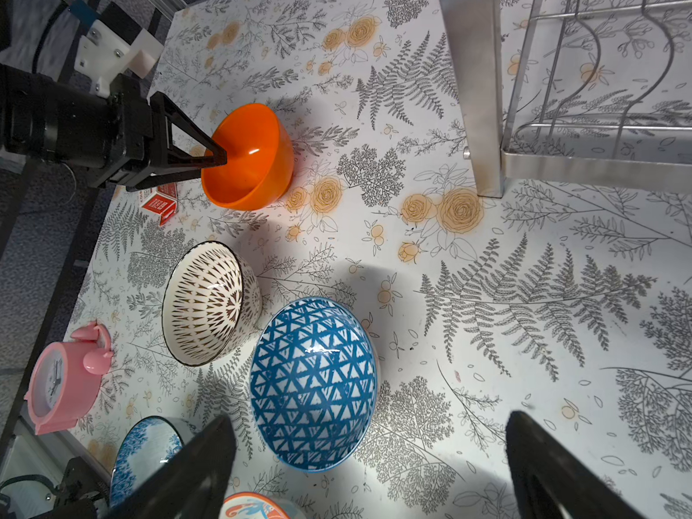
What would you say the width of the blue triangle bowl at 312,383 is? Reply in plain English.
Answer: The blue triangle bowl at 312,383: about 0.106 m.
So how far away from us is the blue triangle bowl at 312,383 in this picture? Reply in plain English.
Answer: 0.268 m, roughly.
